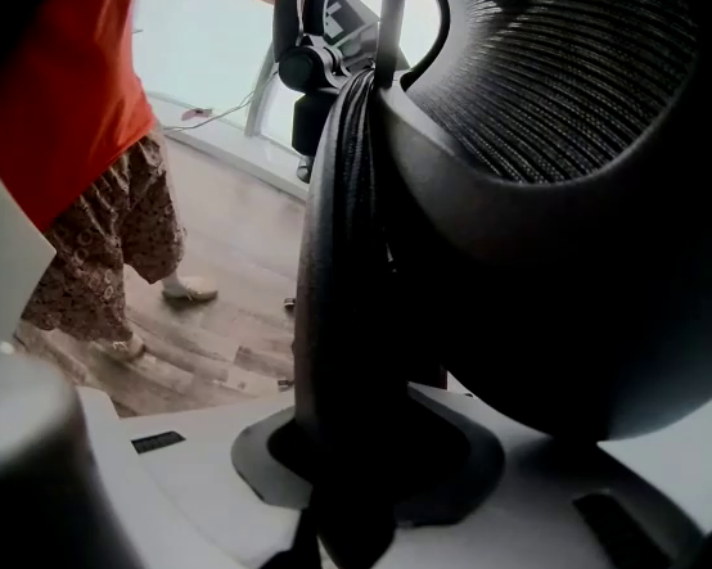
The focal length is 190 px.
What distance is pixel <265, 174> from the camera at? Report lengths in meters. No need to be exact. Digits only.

1.14

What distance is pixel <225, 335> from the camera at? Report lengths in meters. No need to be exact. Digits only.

0.77

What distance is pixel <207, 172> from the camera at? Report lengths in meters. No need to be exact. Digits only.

0.98

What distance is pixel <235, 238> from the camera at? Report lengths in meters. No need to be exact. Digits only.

0.96

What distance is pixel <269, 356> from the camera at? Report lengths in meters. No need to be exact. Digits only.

0.83

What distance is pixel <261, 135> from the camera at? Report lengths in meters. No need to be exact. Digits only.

1.20

